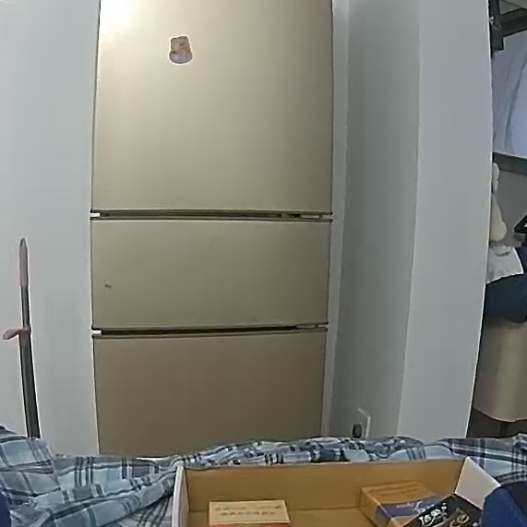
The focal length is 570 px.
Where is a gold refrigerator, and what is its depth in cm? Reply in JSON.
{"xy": [213, 108], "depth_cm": 114.1}
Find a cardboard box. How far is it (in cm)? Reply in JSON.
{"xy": [321, 496], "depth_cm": 43.5}
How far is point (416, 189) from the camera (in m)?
1.38
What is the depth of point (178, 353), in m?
1.22
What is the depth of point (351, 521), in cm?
41.6
